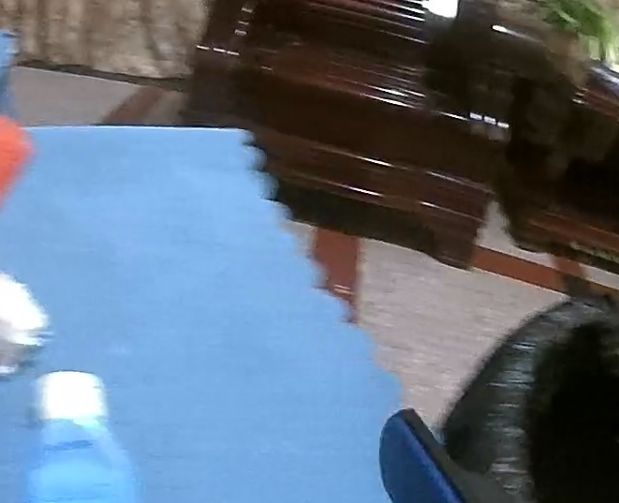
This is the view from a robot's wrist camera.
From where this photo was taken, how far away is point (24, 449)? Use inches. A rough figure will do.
It's about 9 inches away.

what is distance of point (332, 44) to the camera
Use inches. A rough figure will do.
Its depth is about 67 inches.

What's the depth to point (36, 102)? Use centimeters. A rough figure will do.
Looks like 179 centimeters.

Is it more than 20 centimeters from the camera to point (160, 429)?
Yep.

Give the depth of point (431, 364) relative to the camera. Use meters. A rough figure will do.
Depth: 1.12 meters.

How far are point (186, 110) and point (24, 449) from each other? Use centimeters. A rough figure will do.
Straight line: 121 centimeters.

